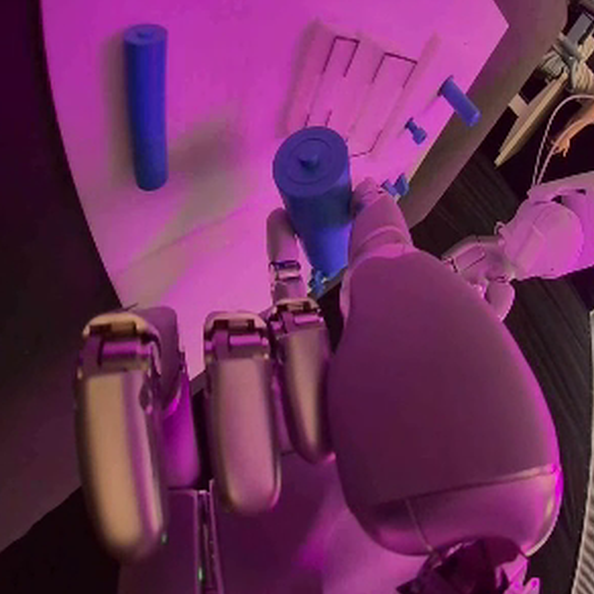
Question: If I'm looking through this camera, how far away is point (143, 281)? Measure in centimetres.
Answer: Looks like 16.0 centimetres.

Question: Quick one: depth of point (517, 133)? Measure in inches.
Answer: It's roughly 44.2 inches from the lens.

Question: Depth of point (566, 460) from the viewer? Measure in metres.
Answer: It's roughly 0.965 metres from the lens.

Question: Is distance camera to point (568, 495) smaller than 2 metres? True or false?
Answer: true

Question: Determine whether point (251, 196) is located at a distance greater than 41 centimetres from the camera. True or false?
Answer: false

